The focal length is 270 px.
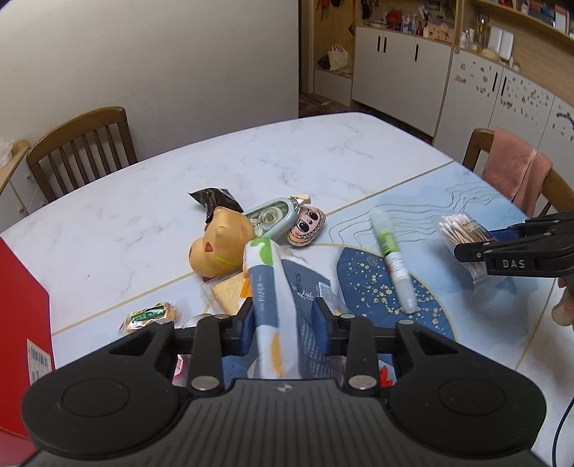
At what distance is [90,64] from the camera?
64.5cm

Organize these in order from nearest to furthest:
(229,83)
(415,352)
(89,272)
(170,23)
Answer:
(415,352)
(89,272)
(170,23)
(229,83)

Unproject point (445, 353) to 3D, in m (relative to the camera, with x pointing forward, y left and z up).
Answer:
(0.069, -0.052, -0.037)

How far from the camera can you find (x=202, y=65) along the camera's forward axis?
91.6 cm

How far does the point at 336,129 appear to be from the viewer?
1.701 feet

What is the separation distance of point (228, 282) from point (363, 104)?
107.26 inches

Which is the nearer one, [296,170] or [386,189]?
[386,189]

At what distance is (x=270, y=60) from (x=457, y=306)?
1244mm

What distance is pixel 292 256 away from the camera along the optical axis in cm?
28.3

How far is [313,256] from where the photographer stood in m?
0.287

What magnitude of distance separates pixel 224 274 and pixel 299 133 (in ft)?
1.177

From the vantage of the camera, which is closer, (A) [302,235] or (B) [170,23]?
(A) [302,235]

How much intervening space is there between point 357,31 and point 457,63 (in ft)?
3.479

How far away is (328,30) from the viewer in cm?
230.7

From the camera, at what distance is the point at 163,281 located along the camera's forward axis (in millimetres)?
265

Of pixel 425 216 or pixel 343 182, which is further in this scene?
pixel 343 182

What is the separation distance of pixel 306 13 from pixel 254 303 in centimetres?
326.9

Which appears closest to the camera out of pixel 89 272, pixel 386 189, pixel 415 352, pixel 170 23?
pixel 415 352

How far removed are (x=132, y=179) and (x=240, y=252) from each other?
0.309 metres

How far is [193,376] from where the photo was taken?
0.061m

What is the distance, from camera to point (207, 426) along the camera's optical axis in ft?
0.143

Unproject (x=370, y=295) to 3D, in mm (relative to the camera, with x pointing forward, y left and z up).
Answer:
(251, -84, -56)

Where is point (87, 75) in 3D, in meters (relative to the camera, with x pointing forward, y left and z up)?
(0.665, 0.742, 0.616)
